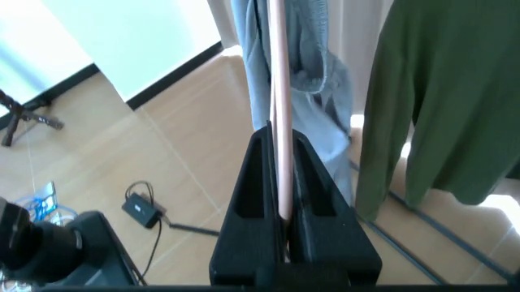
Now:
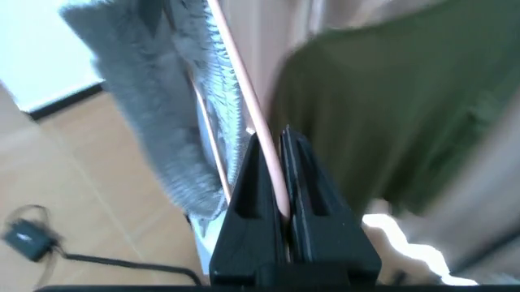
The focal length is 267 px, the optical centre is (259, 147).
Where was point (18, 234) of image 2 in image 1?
[135, 206]
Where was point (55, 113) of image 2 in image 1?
[148, 101]
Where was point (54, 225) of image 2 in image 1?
[159, 199]
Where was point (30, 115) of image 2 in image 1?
[128, 104]
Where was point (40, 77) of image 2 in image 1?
[133, 69]
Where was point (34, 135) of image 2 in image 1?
[134, 121]
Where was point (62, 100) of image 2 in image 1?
[152, 88]
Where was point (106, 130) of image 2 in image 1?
[191, 113]
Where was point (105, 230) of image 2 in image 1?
[200, 204]
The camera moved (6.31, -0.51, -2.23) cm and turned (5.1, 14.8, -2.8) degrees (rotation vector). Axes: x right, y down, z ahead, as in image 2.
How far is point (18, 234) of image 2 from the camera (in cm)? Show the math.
In image 1: (135, 206)
Lens distortion: small
Corrected for the turn = (135, 206) rotated by (-5.1, -14.8, 2.8) degrees = (28, 236)
Shift in x = 28 - 18 = 10 px
Pixels from centre = 28 - 259 = -231 px
Depth = (focal length * move right - pixels from centre * move ahead) / shift = (267 * 6.31 - (-231) * (-2.23)) / 10 = (1684.77 - 515.13) / 10 = 1169.64 / 10 = 117.0 cm
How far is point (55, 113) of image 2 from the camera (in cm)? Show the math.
In image 1: (148, 101)
Lens distortion: small
Corrected for the turn = (148, 101) rotated by (-5.1, -14.8, 2.8) degrees = (60, 112)
Shift in x = 60 - 55 = 5 px, too small to triangulate
Depth ≈ 170.4 cm
